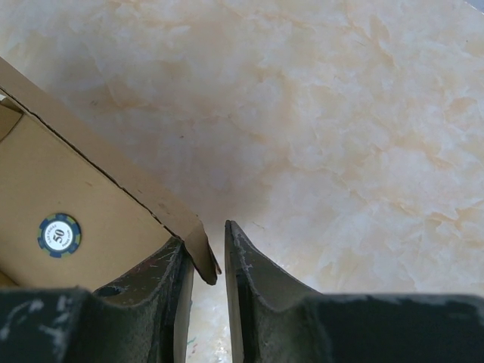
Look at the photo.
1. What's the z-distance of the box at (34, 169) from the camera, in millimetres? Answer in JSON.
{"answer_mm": 300}
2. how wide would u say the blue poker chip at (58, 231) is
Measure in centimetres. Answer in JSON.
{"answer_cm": 4.0}
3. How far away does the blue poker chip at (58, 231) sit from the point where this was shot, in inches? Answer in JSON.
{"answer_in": 11.6}
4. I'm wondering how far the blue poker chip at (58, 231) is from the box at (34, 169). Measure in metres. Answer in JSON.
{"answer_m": 0.061}
